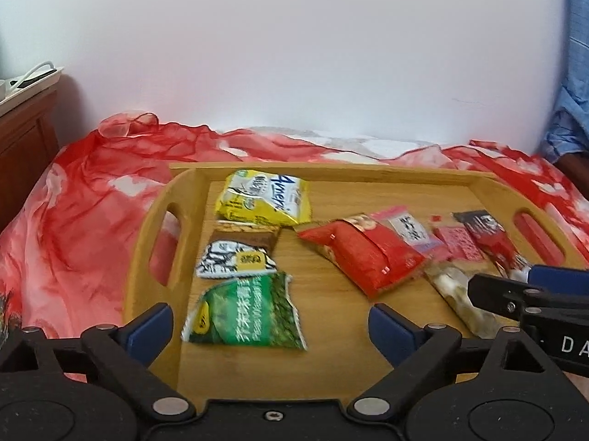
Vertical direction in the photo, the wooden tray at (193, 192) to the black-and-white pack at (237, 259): down.
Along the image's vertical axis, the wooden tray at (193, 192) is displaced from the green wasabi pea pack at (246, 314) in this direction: up.
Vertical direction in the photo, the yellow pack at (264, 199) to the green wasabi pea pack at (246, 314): down.
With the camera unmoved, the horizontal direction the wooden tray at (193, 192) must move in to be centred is right.
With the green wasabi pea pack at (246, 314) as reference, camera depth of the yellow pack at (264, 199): farther.
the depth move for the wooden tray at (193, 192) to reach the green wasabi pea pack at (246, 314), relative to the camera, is closer
